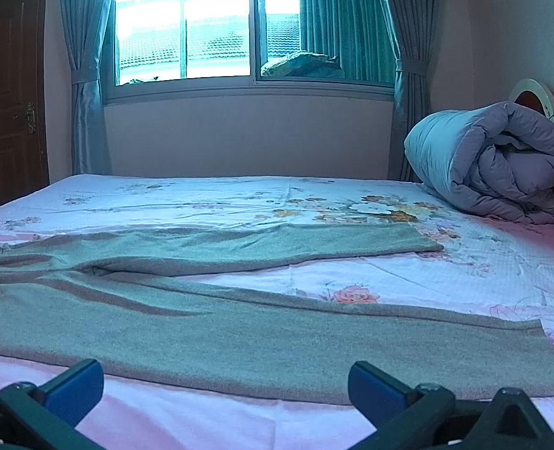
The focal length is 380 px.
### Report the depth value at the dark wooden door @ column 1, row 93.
1.81 meters

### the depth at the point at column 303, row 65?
2.06 meters

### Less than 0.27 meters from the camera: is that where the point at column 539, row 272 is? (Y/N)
N

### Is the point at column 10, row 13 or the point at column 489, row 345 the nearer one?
the point at column 489, row 345

